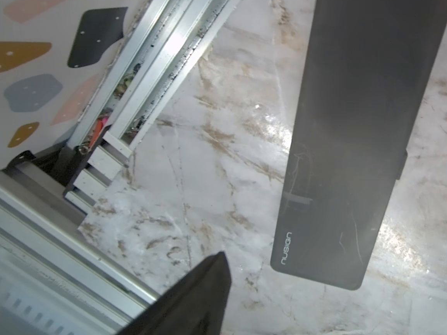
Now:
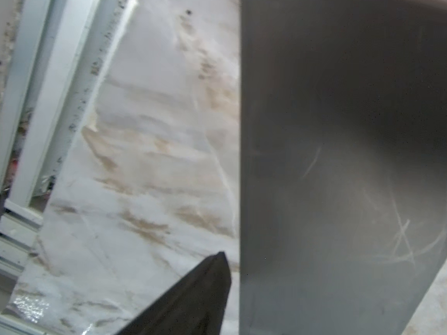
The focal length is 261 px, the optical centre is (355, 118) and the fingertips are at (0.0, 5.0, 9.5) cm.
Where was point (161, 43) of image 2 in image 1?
[263, 2]
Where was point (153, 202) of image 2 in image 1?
[228, 115]
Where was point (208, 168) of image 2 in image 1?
[271, 86]
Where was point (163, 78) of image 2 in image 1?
[258, 24]
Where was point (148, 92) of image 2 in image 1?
[246, 33]
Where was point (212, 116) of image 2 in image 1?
[281, 48]
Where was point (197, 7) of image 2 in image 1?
out of view
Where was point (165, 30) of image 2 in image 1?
out of view
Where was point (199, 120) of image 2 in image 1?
[273, 52]
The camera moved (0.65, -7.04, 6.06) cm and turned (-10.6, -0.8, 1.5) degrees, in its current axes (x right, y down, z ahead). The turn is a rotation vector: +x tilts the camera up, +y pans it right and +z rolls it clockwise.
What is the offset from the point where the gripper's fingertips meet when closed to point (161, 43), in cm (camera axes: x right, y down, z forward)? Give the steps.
In image 1: (263, 2)
Lens distortion: small, but non-square pixels can throw off triangulation
Depth by eye ≈ 8.8 cm
Right of the camera = (x - centre x) × depth / focal length = (161 - 355) × 8.8 / 261 = -6.5 cm
Down from the camera = (y - centre y) × depth / focal length = (43 - 118) × 8.8 / 261 = -2.5 cm
Offset = (right, down, depth) - fingertips = (-6.5, -2.5, 8.8) - (0.0, 5.0, 9.5) = (-6.5, -7.5, -0.7) cm
Between the fingers? no
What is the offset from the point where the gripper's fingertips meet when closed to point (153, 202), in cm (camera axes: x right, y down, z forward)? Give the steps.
In image 1: (228, 115)
Lens distortion: small
Corrected for the turn = (228, 115) rotated by (10.6, 0.8, -1.5) degrees = (230, 70)
Shift in y = 70 - 202 = -132 px
Pixels from centre = 70 - 118 = -48 px
Depth = (focal length × move down - pixels from centre × move ahead) / shift = (261 × (-7.04) - (-48) × 6.06) / (-132) = (-1837.44 - (-290.88)) / (-132) = -1546.56 / (-132) = 11.7 cm
Right of the camera ≈ -9.0 cm
Down from the camera ≈ 3.5 cm
Offset = (right, down, depth) - fingertips = (-9.0, 3.5, 11.7) - (0.0, 5.0, 9.5) = (-9.0, -1.5, 2.2) cm
Between the fingers? no
